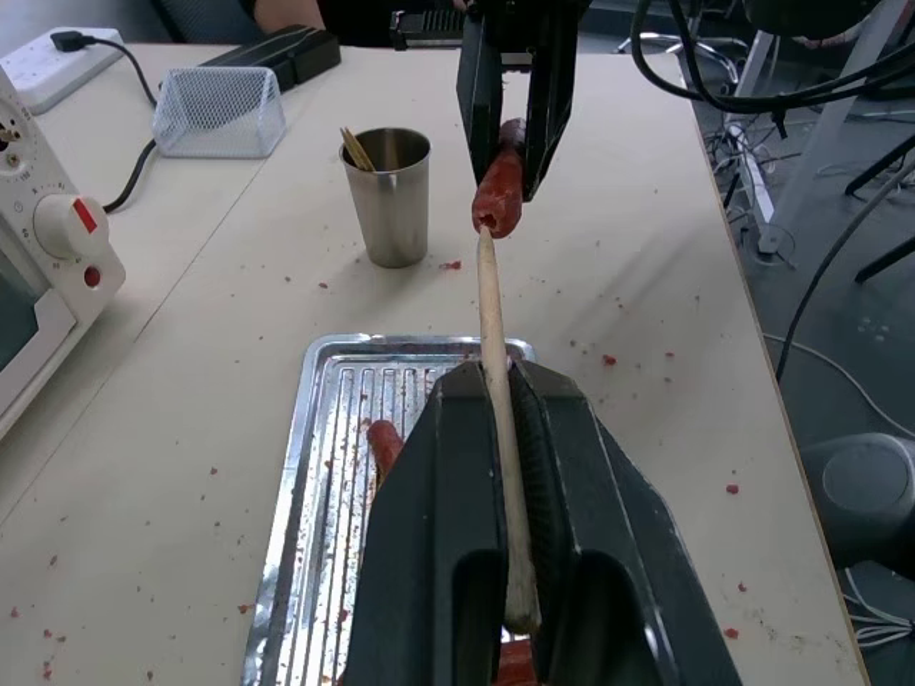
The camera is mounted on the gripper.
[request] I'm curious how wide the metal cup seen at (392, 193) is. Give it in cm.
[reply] Close to 5.0 cm.
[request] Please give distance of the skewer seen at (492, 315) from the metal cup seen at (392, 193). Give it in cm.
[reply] Best guess: 27.0 cm.
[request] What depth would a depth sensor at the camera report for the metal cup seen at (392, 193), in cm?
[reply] 36.1 cm.
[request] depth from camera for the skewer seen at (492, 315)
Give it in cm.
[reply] Approximately 11.1 cm.
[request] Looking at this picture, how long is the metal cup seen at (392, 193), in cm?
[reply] Around 9.4 cm long.
